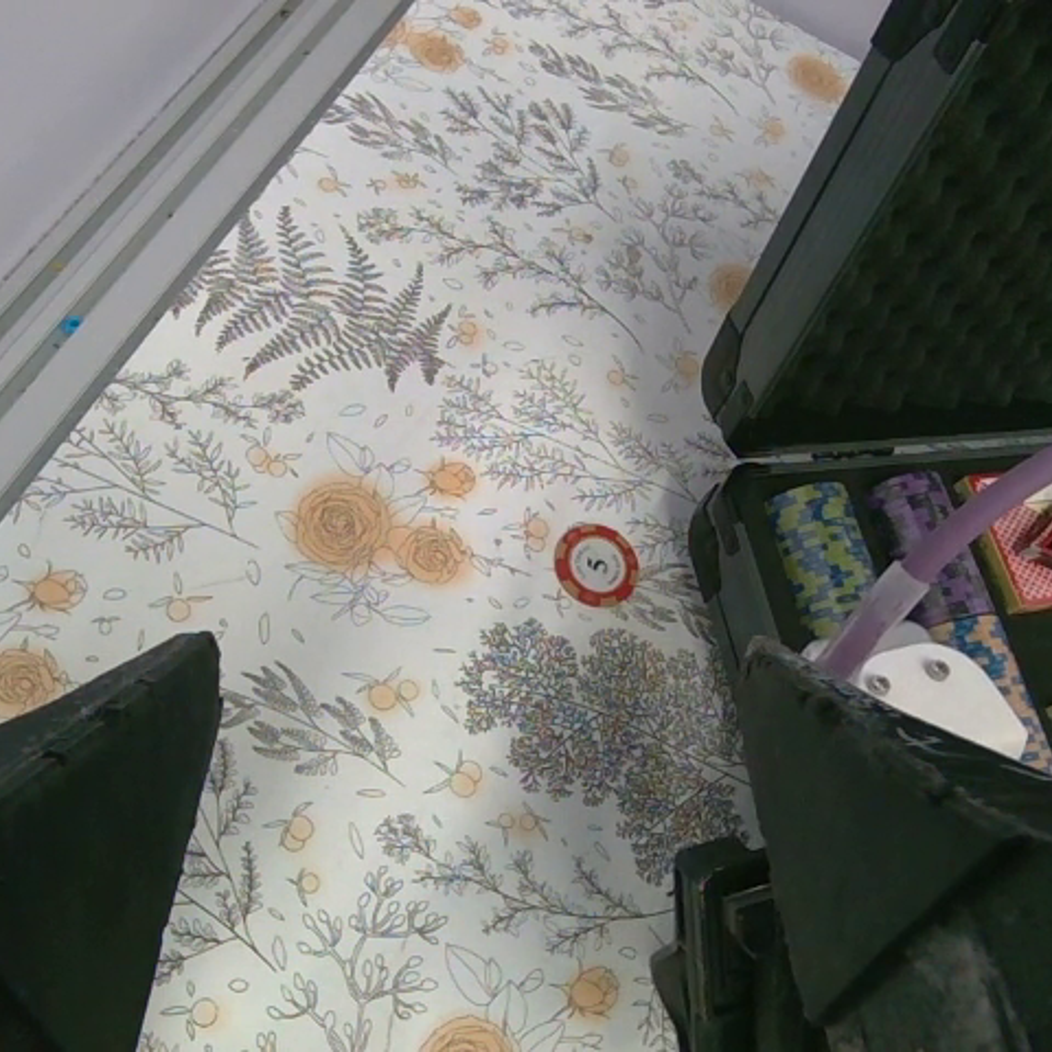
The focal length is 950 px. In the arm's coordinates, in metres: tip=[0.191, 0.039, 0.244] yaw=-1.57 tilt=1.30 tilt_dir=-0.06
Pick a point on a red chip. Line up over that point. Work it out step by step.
Red chip: pixel (595, 557)
Going straight down, the gripper lands at: (334, 832)
Offset right in the image ~ 0.110 m
Offset up in the image ~ 0.125 m
Image right, in the arm's axes = (cos(yaw), sin(yaw)) = (cos(-1.57), sin(-1.57)) = (0.001, -1.000)
Image up, in the arm's axes = (-sin(yaw), cos(yaw)) = (1.000, 0.001)
Move = offset right * image right + offset up * image up = 0.110 * (0.001, -1.000) + 0.125 * (1.000, 0.001) = (0.125, -0.110) m
Target = tip + move = (0.191, 0.039) + (0.125, -0.110) = (0.316, -0.071) m
Distance to move = sqrt(0.125**2 + (-0.110)**2) = 0.167 m
Lined up to begin with (within 0.02 m)? 0.167 >= 0.02, so no
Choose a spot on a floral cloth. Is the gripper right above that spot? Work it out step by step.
Floral cloth: pixel (408, 395)
Going straight down, the gripper lands at: (334, 832)
Offset right in the image ~ 0.021 m
Offset up in the image ~ 0.198 m
Image right, in the arm's axes = (cos(yaw), sin(yaw)) = (cos(-1.57), sin(-1.57)) = (0.001, -1.000)
Image up, in the arm's axes = (-sin(yaw), cos(yaw)) = (1.000, 0.001)
Move = offset right * image right + offset up * image up = 0.021 * (0.001, -1.000) + 0.198 * (1.000, 0.001) = (0.198, -0.021) m
Target = tip + move = (0.191, 0.039) + (0.198, -0.021) = (0.389, 0.018) m
Distance to move = sqrt(0.198**2 + (-0.021)**2) = 0.199 m
Lined up (within 0.02 m)? 0.199 >= 0.02, so no
